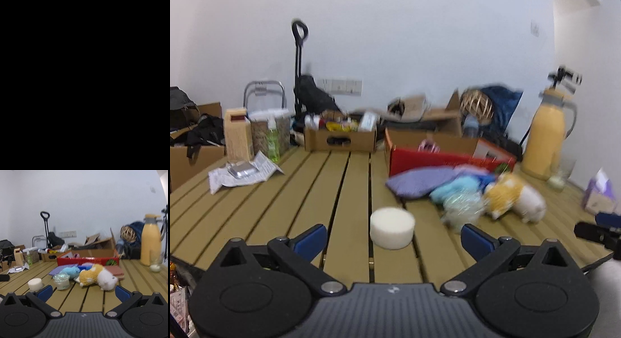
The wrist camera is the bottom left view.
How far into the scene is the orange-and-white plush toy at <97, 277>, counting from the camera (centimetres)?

Looks like 32 cm.

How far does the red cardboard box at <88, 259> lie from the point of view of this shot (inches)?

The red cardboard box at <88, 259> sits about 19 in away.

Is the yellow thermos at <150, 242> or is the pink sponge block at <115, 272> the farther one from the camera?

The yellow thermos is more distant.

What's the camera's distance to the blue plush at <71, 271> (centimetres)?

Roughly 36 cm.

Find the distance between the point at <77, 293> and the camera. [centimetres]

Maybe 30 cm.

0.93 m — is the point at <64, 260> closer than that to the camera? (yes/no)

Yes

